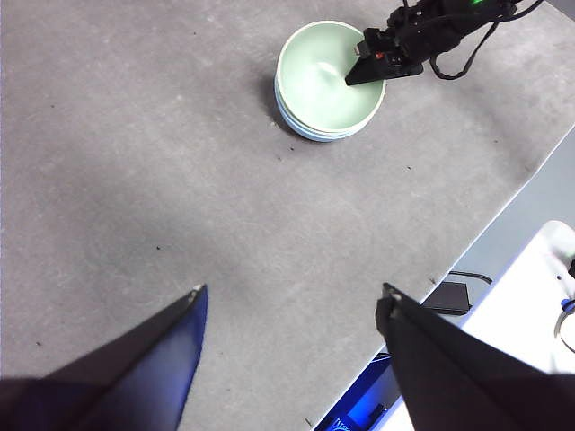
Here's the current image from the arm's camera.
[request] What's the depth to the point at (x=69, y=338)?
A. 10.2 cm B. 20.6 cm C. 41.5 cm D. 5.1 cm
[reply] C. 41.5 cm
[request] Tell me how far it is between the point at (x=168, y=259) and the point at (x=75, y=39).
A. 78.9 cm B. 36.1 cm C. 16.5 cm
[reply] B. 36.1 cm
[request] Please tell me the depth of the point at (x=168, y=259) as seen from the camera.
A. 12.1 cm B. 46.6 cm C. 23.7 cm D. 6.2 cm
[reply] B. 46.6 cm
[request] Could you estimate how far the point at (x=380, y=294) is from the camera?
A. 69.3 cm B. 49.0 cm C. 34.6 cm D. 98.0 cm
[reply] B. 49.0 cm
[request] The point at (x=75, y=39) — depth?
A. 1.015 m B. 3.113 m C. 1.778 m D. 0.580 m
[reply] D. 0.580 m
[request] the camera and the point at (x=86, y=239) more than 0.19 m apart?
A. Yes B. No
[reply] A. Yes
